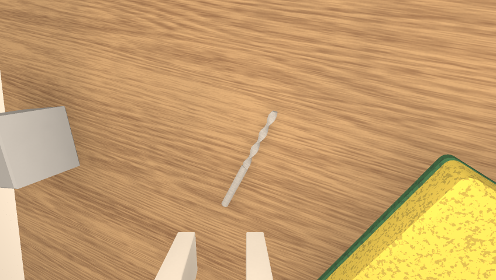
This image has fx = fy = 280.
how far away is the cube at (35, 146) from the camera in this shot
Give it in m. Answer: Somewhere near 0.157 m.
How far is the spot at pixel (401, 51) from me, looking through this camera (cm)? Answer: 10.4 cm from the camera.
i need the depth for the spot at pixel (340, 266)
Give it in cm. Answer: About 12.6 cm.
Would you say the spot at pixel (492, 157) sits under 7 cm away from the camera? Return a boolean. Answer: False
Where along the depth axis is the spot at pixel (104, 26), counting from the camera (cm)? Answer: 14.8 cm, roughly.
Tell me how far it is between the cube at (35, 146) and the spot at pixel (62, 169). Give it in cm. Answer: Roughly 2.1 cm.
